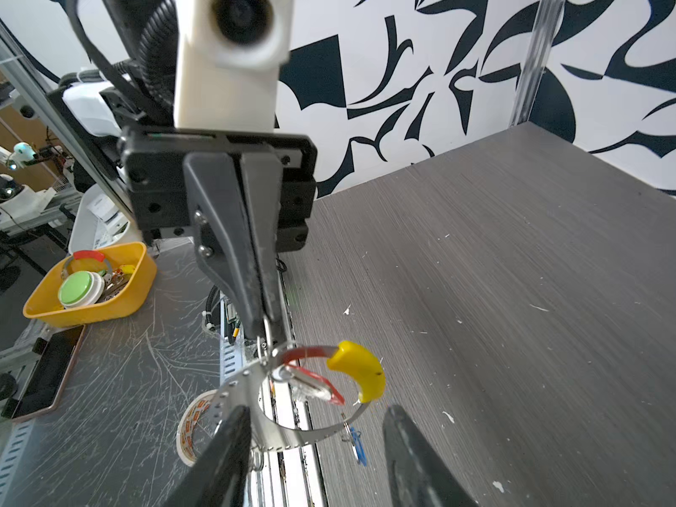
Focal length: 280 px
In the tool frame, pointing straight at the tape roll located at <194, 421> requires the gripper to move down.
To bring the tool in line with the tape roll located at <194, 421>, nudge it left.
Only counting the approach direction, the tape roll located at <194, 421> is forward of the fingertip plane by 215 mm.
